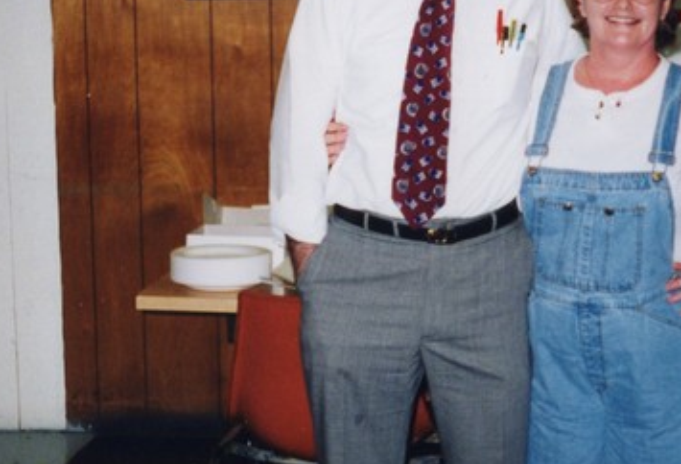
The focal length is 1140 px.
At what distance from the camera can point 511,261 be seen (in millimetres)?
2155

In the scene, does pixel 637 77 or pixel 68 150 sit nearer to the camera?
pixel 637 77

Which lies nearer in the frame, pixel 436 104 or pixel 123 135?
pixel 436 104

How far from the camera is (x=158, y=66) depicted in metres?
4.13

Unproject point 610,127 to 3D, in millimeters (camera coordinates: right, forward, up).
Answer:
(510, 2118, 197)

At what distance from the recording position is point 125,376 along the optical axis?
4.32m

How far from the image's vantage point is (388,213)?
215cm

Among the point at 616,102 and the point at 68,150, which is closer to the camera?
the point at 616,102

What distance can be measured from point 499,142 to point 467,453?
1.96ft

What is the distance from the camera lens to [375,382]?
2.16m

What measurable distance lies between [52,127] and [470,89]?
95.8 inches

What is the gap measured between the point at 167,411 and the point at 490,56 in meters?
2.55

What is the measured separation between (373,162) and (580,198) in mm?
395

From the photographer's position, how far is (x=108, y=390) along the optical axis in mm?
4335

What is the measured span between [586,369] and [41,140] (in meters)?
2.68

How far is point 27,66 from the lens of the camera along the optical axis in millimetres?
4189

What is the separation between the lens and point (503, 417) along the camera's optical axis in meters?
2.15

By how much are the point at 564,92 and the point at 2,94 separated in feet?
8.67

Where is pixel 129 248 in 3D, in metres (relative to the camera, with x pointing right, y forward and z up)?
(-0.78, 4.24, -0.06)

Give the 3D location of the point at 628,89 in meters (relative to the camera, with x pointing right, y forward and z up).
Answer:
(0.55, 2.13, 0.27)

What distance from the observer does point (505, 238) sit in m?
2.16
